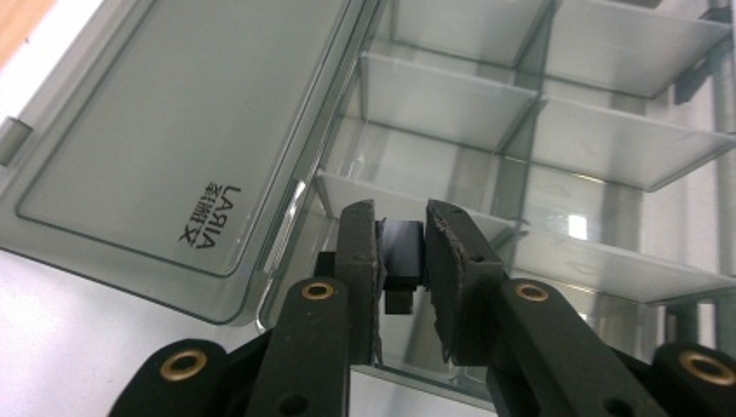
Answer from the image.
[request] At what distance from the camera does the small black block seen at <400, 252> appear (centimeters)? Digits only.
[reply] 10.4
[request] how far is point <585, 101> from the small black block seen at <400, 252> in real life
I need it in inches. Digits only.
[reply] 5.3
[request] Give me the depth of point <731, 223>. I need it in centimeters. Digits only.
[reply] 11.5
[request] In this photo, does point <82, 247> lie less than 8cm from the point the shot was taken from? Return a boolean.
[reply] false
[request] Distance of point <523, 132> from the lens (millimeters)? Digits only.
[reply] 140
